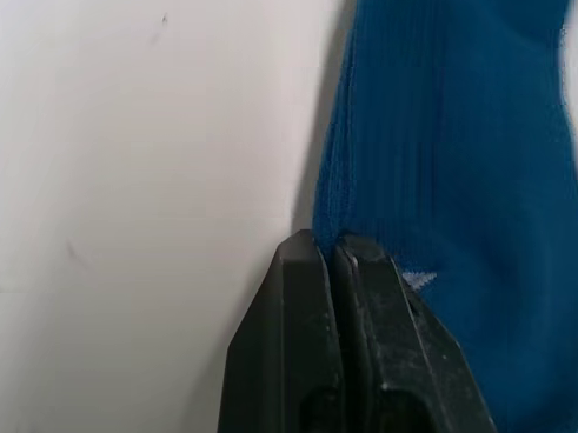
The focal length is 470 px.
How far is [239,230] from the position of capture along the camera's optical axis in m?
0.099

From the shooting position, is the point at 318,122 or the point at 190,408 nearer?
the point at 190,408

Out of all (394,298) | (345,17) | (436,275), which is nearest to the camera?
(394,298)

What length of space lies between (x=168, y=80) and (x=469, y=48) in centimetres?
7.7

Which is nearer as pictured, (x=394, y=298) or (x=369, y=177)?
(x=394, y=298)

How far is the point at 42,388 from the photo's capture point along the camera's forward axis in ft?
0.274

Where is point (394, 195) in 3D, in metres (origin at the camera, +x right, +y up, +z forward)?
(0.023, 0.005, 0.103)

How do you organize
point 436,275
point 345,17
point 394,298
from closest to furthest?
point 394,298 < point 436,275 < point 345,17

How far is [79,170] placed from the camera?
10.1 centimetres

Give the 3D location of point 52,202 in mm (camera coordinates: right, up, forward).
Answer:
(-50, 3, 97)

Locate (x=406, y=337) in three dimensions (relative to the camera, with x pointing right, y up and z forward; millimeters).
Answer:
(16, -16, 64)

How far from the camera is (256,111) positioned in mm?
111

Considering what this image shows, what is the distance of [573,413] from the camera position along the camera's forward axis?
0.089m

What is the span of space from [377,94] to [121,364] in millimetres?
82

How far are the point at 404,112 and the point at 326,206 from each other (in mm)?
32

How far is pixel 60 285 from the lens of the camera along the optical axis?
0.091 m

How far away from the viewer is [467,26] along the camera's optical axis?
123 millimetres

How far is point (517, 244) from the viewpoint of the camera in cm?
10.1

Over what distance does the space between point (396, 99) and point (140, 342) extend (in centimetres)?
7.9

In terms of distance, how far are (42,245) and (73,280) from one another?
10 millimetres

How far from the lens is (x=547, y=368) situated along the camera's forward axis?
92mm

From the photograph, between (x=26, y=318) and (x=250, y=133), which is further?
(x=250, y=133)

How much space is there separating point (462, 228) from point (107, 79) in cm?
8.9
